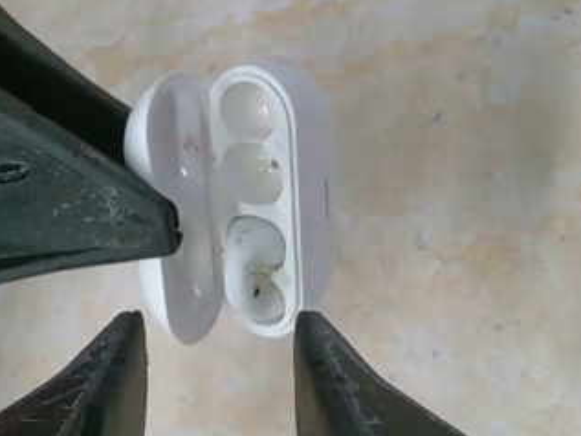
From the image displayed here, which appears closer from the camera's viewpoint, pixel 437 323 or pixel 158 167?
pixel 158 167

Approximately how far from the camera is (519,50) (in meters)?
0.32

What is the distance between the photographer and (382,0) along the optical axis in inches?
13.91

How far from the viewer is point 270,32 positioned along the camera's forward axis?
1.255ft

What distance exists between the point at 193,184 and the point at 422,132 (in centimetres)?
17.8

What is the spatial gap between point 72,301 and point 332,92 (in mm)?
192

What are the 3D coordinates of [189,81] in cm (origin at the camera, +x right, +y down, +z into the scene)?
(-2.3, -3.1, 17.8)

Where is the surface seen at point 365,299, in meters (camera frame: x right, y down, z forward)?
(0.032, 0.036, 0.350)

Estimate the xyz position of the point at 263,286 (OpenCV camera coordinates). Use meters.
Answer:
(-0.007, 0.017, 0.194)

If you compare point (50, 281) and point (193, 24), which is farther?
point (50, 281)

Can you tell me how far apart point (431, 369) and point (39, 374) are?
0.781 feet

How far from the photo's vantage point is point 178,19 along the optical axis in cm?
41.2

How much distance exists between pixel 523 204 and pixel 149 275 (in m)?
0.18

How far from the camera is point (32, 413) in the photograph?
9.3 cm

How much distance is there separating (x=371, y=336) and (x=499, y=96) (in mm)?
114

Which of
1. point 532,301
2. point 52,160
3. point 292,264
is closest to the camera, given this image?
point 52,160

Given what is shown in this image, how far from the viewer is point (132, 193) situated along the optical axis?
0.17m

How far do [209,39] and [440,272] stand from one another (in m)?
0.17

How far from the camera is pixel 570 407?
11.98 inches

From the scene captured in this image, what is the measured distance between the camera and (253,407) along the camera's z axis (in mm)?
375

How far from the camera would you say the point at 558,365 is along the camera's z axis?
30.8 centimetres

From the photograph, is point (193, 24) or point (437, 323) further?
point (193, 24)

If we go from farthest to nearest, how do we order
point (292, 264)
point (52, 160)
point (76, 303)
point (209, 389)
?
1. point (76, 303)
2. point (209, 389)
3. point (292, 264)
4. point (52, 160)
